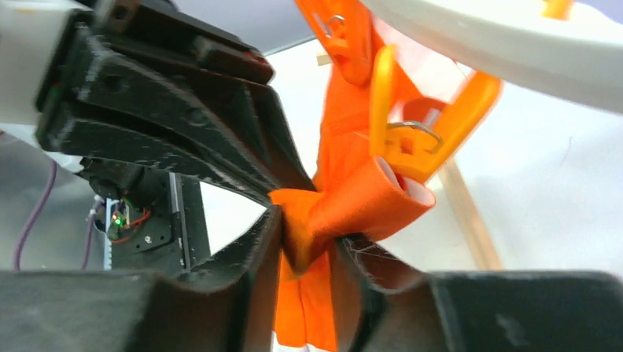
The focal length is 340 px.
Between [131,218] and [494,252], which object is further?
[131,218]

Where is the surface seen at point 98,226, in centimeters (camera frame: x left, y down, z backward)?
(35.3, 8.4, -55.6)

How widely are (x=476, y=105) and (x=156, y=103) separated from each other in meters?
0.116

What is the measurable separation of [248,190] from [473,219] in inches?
14.78

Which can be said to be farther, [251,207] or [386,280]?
[251,207]

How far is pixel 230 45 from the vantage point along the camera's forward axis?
0.172m

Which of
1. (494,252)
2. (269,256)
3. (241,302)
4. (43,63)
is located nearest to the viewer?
(241,302)

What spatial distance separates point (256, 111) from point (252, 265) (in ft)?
0.393

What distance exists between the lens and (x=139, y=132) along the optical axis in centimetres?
14.4

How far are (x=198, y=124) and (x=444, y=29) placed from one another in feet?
0.345

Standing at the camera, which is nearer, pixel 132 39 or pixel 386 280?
pixel 386 280

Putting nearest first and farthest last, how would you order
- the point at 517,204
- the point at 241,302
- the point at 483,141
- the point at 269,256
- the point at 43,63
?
the point at 241,302 → the point at 269,256 → the point at 43,63 → the point at 517,204 → the point at 483,141

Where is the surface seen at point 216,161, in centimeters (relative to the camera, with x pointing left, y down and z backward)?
(4.5, -0.7, -16.0)

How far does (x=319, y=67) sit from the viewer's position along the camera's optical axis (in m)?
0.648

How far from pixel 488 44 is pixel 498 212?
17.47 inches

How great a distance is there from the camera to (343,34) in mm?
156

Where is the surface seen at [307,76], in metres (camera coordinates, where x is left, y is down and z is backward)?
(0.007, -0.188, -0.641)

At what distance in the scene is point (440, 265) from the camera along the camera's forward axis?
43.7cm

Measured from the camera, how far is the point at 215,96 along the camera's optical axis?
0.551 feet

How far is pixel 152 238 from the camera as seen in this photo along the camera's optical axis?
519 mm

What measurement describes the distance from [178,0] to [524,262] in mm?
702

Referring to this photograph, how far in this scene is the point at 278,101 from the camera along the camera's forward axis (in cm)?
19.7

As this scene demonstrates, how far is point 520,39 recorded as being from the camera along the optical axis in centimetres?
6.9
